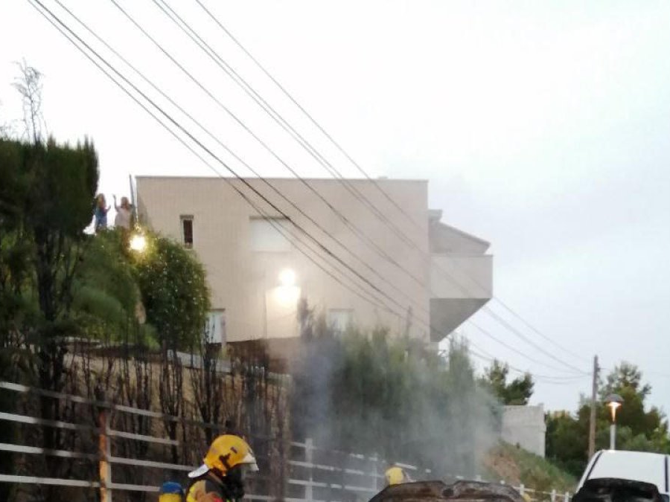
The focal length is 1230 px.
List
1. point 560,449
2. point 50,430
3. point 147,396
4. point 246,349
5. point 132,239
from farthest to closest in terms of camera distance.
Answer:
point 560,449 → point 132,239 → point 246,349 → point 147,396 → point 50,430

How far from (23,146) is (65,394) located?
2.85m

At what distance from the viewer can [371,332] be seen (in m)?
28.3

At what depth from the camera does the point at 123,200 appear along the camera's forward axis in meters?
30.5

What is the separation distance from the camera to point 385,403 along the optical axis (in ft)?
87.5

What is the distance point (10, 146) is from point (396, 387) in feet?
49.2

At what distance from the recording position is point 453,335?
115 ft

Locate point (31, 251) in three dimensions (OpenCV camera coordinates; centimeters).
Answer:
(-332, 1, 1360)

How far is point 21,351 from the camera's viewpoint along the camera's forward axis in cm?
1291

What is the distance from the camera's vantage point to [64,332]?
537 inches

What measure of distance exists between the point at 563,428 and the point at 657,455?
50777 millimetres

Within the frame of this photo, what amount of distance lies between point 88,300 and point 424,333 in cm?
1944

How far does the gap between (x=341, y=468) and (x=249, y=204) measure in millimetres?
15498

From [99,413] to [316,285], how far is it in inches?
911

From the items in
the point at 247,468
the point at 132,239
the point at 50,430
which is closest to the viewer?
the point at 247,468

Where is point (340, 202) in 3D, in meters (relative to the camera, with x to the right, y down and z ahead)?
(0.18, -1.51, 38.57)

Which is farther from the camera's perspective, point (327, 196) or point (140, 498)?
point (327, 196)

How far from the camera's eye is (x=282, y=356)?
21.9 metres

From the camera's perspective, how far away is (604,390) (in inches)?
3099

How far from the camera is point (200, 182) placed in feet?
127

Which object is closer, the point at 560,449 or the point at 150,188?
the point at 150,188

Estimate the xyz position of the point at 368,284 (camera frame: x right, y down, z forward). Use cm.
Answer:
(100, 101, 3711)

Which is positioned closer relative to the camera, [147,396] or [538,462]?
[147,396]
